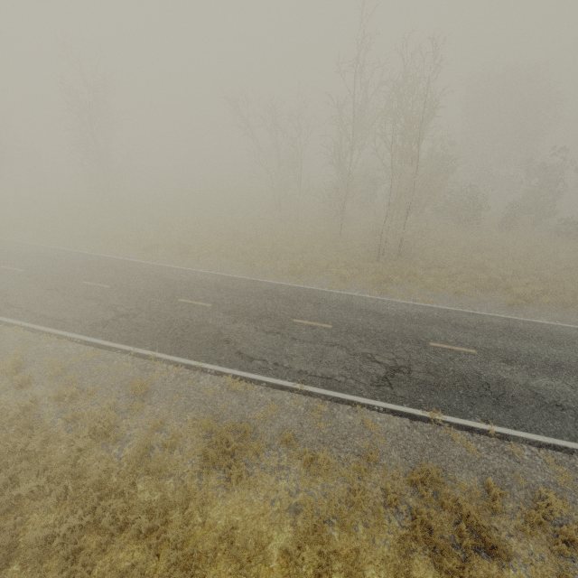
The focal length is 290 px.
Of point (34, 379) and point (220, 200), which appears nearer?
point (34, 379)

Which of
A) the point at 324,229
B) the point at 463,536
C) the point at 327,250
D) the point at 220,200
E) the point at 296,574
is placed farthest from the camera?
the point at 220,200

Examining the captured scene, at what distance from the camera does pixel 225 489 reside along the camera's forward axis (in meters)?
7.17

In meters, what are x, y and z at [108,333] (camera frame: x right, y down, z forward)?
(-7.45, 1.85, 11.95)

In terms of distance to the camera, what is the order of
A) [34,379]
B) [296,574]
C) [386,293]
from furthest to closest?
[386,293]
[34,379]
[296,574]

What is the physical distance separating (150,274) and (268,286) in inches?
276

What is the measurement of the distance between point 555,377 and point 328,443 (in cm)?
905

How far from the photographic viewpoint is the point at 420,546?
6.32 meters

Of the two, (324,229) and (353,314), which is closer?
(353,314)

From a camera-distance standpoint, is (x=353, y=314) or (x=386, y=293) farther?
(x=386, y=293)

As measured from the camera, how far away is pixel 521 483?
7.53 meters

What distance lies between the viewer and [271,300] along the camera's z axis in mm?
14688

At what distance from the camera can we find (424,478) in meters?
7.55

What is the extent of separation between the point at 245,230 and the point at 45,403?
1927 centimetres

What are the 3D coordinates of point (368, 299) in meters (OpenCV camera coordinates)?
(4.20, 0.55, 15.35)

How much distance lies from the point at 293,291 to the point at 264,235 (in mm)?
9723

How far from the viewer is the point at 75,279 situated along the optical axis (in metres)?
15.8

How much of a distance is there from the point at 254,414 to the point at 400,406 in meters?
4.69

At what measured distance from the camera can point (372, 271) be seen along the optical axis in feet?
60.3

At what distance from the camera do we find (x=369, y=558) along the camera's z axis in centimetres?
618
